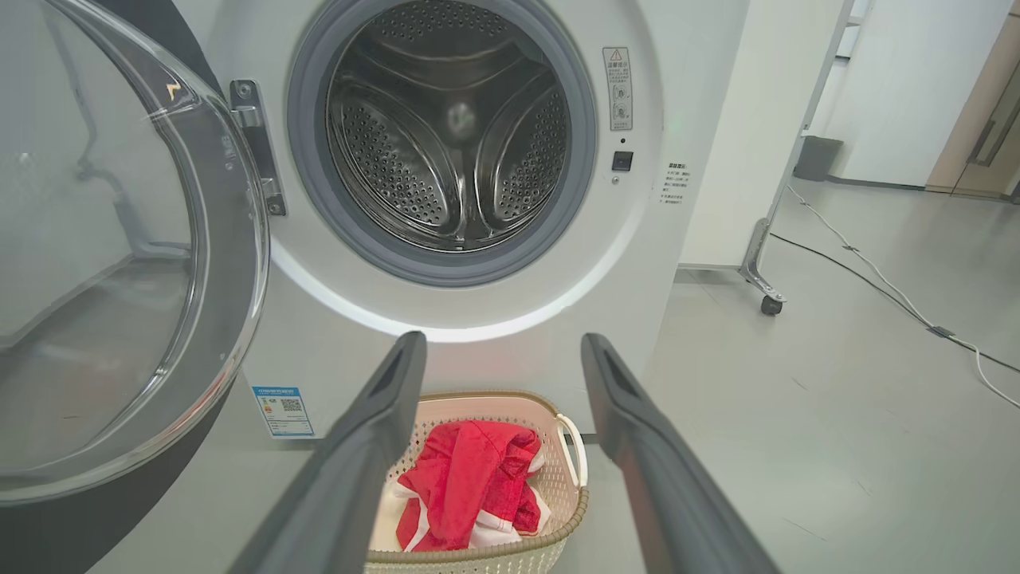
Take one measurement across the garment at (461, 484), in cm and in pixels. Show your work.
Real size ≈ 18.0 cm
Edges: (392, 492), (528, 478)
Apparent size = sqrt((528 - 392)^2 + (492 - 478)^2) = 137 px
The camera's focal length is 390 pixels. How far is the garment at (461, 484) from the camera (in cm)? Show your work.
Depth = focal length * real size / apparent size = 390 * 18.0 / 137 = 51.2 cm
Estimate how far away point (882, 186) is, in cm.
278.3
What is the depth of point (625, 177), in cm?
45.3
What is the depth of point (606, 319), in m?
0.55
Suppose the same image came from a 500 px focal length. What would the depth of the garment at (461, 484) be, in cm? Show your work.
Depth = focal length * real size / apparent size = 500 * 18.0 / 137 = 65.7 cm
